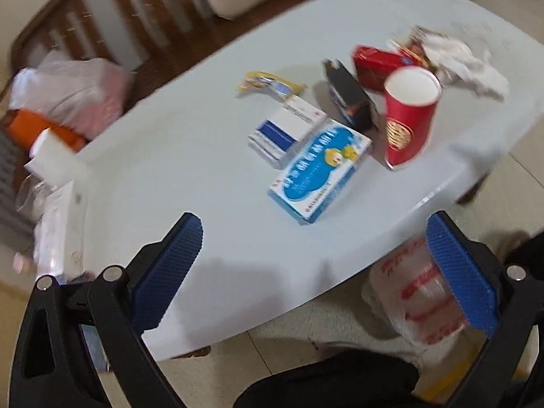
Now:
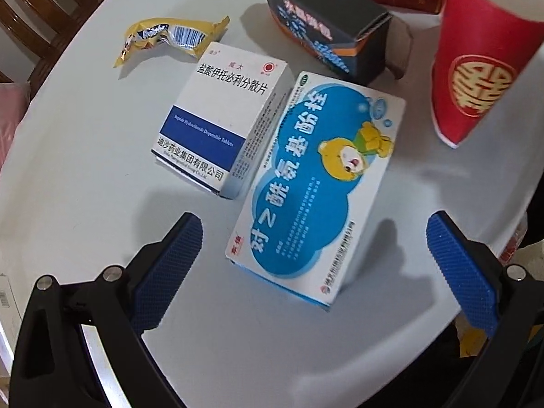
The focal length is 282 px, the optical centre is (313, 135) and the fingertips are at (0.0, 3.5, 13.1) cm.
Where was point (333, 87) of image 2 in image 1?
[340, 128]
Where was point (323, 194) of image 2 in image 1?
[321, 169]
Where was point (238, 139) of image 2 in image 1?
[293, 140]
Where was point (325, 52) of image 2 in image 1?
[343, 112]
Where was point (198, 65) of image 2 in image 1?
[284, 104]
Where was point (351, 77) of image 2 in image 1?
[352, 125]
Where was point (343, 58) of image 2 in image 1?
[348, 116]
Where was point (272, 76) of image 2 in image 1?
[317, 117]
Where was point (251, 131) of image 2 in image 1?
[300, 138]
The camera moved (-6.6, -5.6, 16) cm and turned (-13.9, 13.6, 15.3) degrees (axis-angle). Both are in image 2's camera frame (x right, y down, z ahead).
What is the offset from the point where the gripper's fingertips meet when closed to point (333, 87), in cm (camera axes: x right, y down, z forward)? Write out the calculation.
Same point in image 1: (340, 128)
Lens distortion: small
Without the rotation = (340, 128) rotated by (13.9, -13.6, -15.3) degrees = (260, 60)
Parallax in x = 260 - 333 = -73 px
Pixels from centre = 260 - 313 = -53 px
Depth = (focal length * move right - pixels from centre * move ahead) / parallax = (282 * (-6.6) - (-53) * 16) / (-73) = (-1861.2 - (-848)) / (-73) = -1013.2 / (-73) = 13.9 cm
Right of the camera = (x - centre x) * depth / focal length = (333 - 313) * 13.9 / 282 = 1.0 cm
Down from the camera = (y - centre y) * depth / focal length = (87 - 135) * 13.9 / 282 = -2.4 cm
From the fingertips = (right, down, depth) - fingertips = (1.0, -2.4, 13.9) - (0.0, 3.5, 13.1) = (1.0, -5.9, 0.8) cm
Would the fingertips close on that exact spot? no
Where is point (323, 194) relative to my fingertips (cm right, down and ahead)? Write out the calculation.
Same point in image 1: (321, 169)
Lens distortion: small
Without the rotation = (321, 169) rotated by (13.9, -13.6, -15.3) degrees = (253, 106)
Parallax in y = 106 - 194 = -88 px
Pixels from centre = 106 - 135 = -29 px
Depth = (focal length * move down - pixels from centre * move ahead) / parallax = (282 * (-5.6) - (-29) * 16) / (-88) = (-1579.2 - (-464)) / (-88) = -1115.2 / (-88) = 12.7 cm
Right of the camera = (x - centre x) * depth / focal length = (323 - 313) * 12.7 / 282 = 0.5 cm
Down from the camera = (y - centre y) * depth / focal length = (194 - 135) * 12.7 / 282 = 2.7 cm
From the fingertips = (right, down, depth) - fingertips = (0.5, 2.7, 12.7) - (0.0, 3.5, 13.1) = (0.5, -0.8, -0.4) cm
Would the fingertips close on that exact spot? yes
